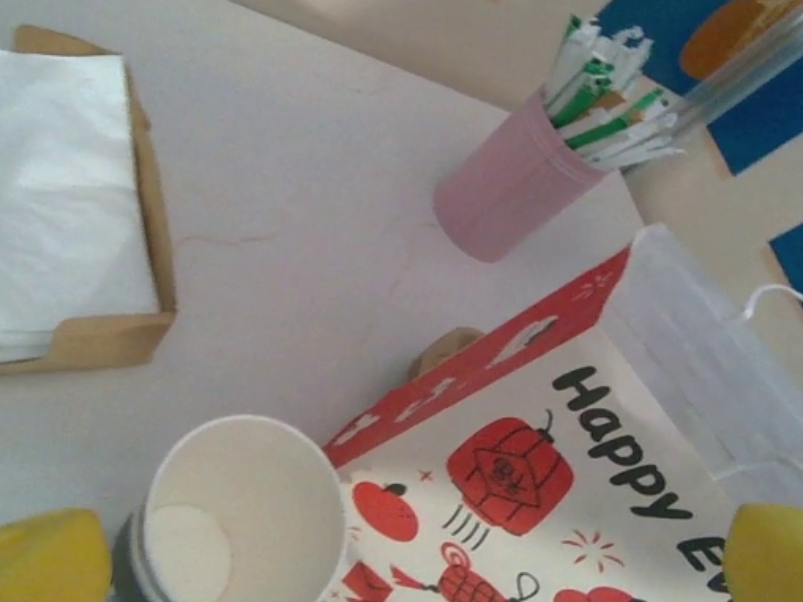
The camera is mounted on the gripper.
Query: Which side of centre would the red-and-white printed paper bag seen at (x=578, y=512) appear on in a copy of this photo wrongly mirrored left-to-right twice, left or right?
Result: Right
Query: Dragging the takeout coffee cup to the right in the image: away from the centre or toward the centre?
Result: Toward the centre
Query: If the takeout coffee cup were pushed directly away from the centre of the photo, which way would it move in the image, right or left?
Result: Left
